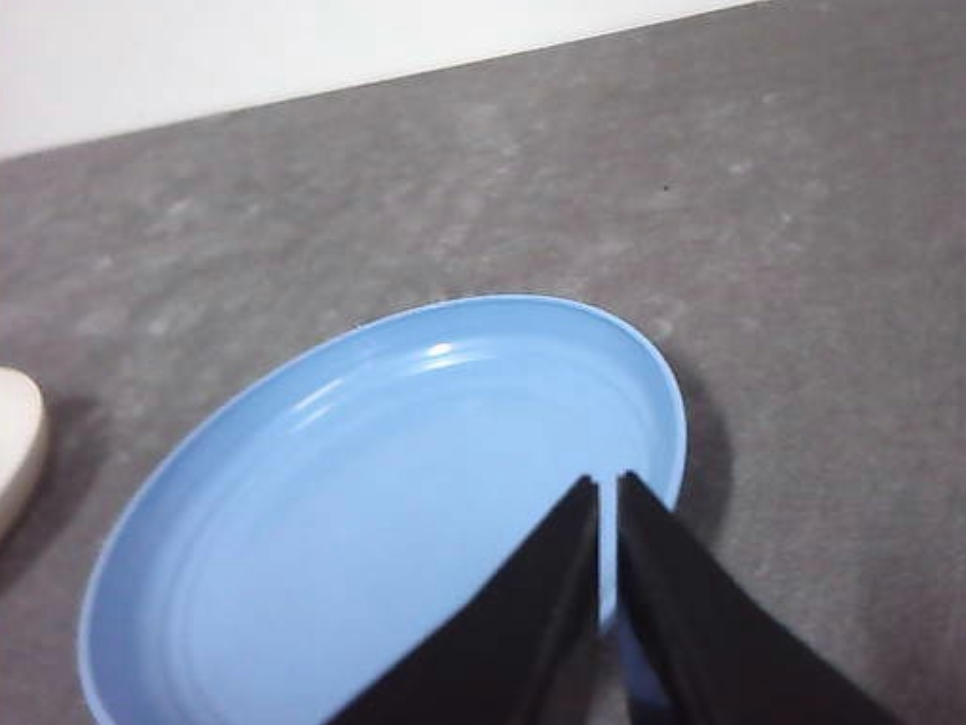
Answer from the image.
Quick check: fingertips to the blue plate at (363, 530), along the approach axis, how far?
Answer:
144 millimeters along the approach axis.
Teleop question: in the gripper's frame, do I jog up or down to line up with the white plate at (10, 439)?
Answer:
It's down.
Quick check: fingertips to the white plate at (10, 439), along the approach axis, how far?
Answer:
230 millimeters along the approach axis.
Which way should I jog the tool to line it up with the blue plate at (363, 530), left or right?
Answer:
Left, as far as I can tell.
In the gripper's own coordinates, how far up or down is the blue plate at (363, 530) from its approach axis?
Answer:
It's 111 millimeters down.
